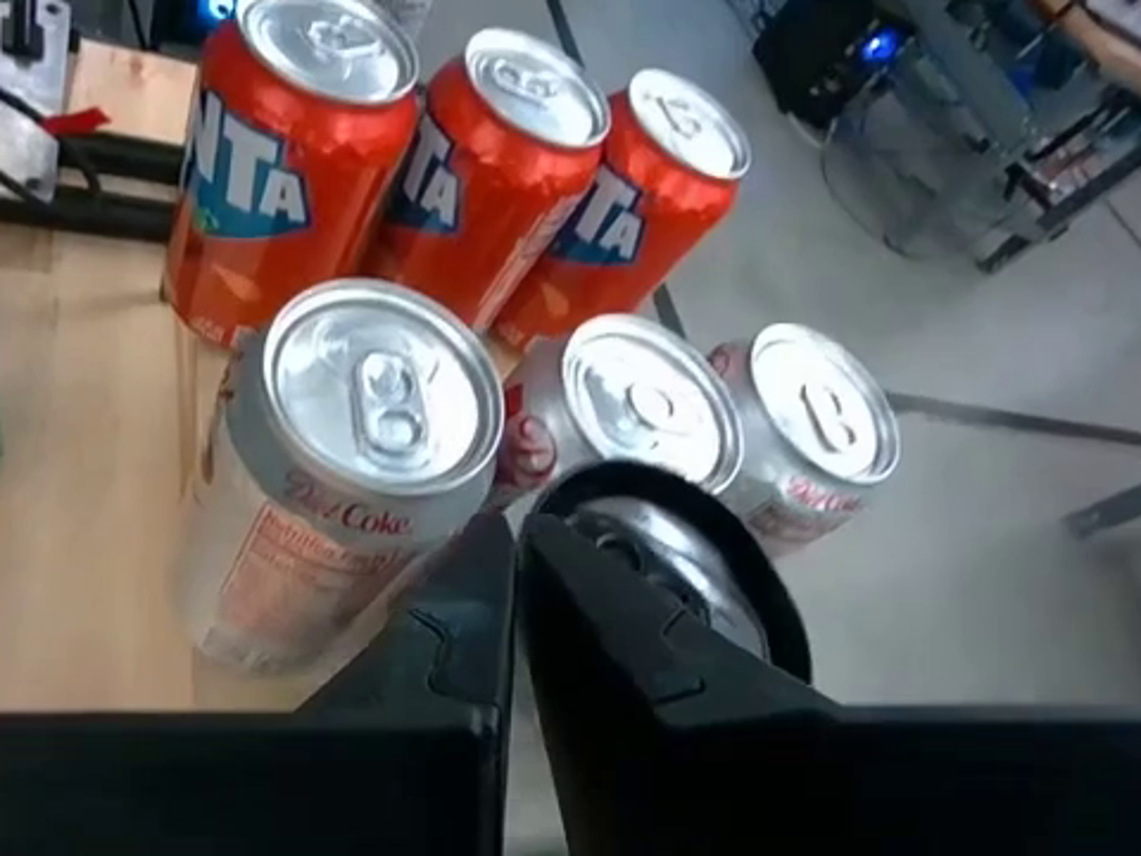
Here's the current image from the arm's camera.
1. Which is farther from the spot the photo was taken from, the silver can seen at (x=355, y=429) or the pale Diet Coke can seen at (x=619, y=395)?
The pale Diet Coke can is farther.
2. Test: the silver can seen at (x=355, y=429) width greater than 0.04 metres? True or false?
True.
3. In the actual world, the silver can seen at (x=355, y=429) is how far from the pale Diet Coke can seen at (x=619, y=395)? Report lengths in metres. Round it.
Best guess: 0.07 metres.
